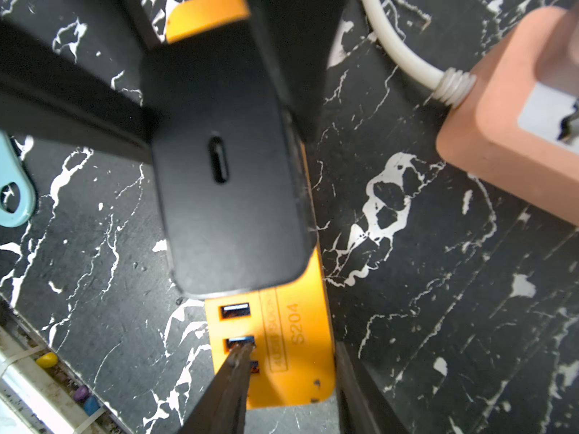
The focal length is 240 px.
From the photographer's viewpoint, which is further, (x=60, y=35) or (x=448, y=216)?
(x=60, y=35)

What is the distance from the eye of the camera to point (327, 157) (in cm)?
12.6

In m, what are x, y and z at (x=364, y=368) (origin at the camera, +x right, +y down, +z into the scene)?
(0.025, 0.046, 0.079)

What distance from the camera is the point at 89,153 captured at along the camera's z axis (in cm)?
14.5

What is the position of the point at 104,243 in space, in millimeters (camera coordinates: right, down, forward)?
(-106, 14, 141)

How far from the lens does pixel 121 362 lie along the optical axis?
13.7 centimetres

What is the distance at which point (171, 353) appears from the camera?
13.3 centimetres

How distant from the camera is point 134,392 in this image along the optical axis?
5.32 inches

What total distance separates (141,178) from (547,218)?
20.8 centimetres

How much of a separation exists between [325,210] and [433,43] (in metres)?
0.095

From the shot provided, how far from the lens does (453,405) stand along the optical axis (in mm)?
114

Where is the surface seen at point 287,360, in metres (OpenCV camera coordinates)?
(-0.001, 0.051, 0.092)

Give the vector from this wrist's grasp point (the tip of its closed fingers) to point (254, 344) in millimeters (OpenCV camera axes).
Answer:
(-16, -5, 0)

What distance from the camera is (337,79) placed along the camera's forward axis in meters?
0.127

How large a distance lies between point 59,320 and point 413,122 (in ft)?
0.726

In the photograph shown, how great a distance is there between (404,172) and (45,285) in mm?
211

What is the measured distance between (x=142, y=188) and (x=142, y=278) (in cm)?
4.7

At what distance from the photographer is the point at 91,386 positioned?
13.9 cm

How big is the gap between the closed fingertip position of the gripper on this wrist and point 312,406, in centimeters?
4.8

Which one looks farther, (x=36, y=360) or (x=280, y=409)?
(x=36, y=360)

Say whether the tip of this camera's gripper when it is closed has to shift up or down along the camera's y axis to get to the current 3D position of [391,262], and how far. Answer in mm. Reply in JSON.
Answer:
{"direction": "up", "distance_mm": 31}

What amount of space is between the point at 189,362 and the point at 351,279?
0.097 meters

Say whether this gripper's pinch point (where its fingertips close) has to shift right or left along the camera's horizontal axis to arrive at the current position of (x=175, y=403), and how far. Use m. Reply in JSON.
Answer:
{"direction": "left", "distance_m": 0.064}

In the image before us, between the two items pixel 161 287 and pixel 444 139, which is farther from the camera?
pixel 161 287

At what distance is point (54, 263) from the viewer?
0.145m
